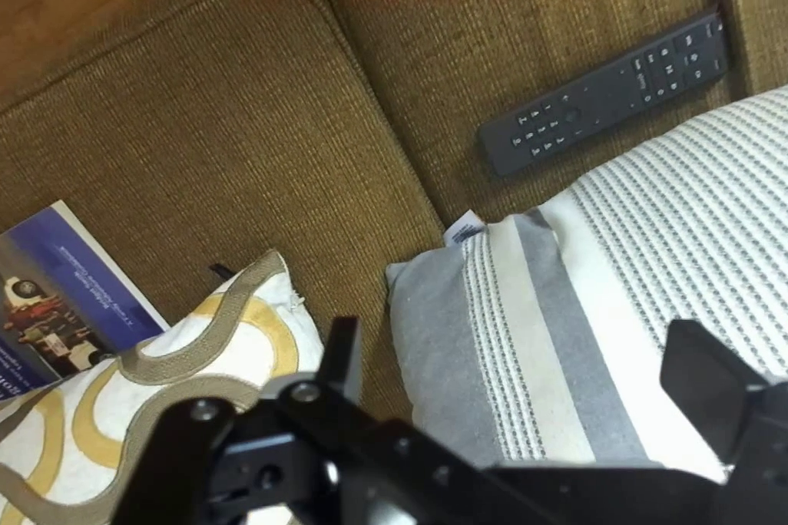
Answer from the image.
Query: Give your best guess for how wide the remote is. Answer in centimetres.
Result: 4.2 cm.
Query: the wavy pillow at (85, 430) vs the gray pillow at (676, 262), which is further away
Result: The wavy pillow.
